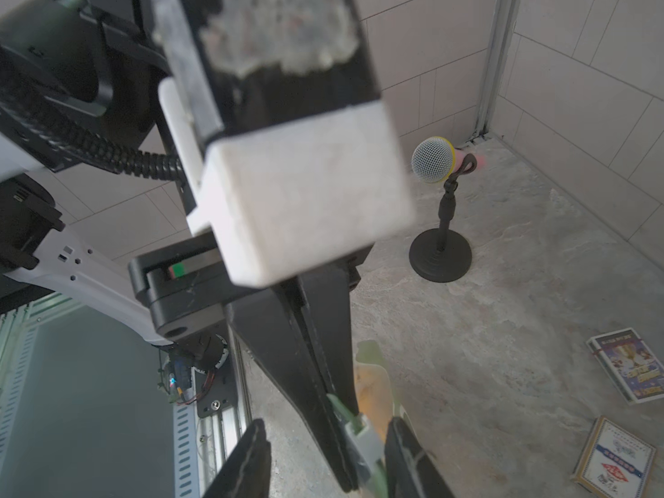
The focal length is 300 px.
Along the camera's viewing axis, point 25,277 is 12.1 inches out.
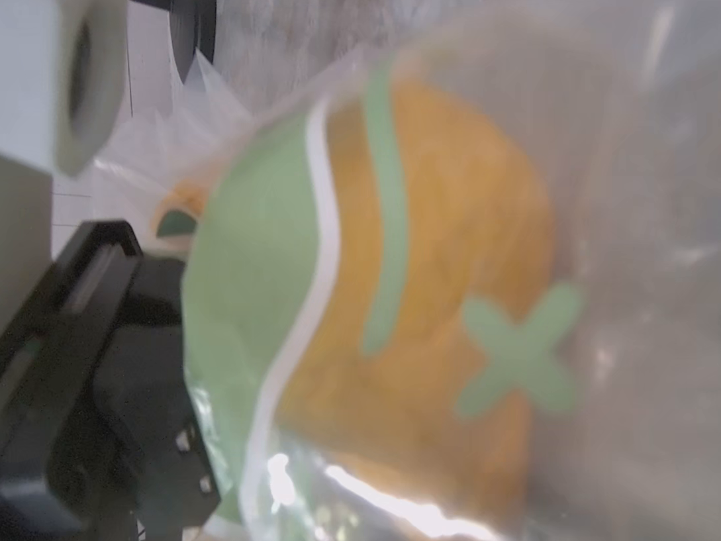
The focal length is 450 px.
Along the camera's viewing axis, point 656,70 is 2.9 inches out.
